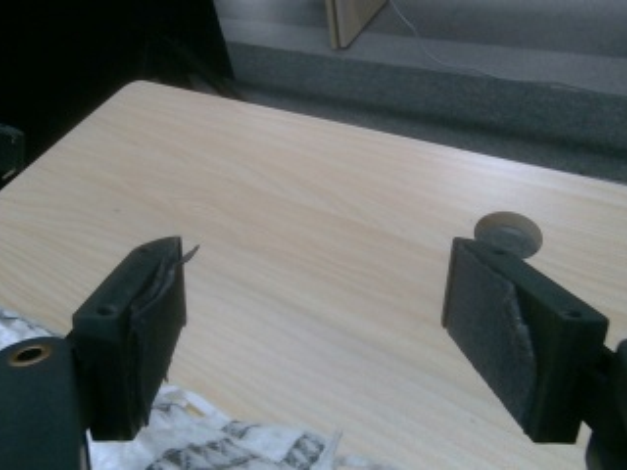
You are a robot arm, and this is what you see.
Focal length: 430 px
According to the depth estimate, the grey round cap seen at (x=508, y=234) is 36cm from the camera.
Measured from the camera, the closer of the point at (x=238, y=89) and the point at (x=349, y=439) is the point at (x=349, y=439).
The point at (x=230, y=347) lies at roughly 33cm from the camera.
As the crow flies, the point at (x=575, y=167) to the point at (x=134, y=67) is 135cm.
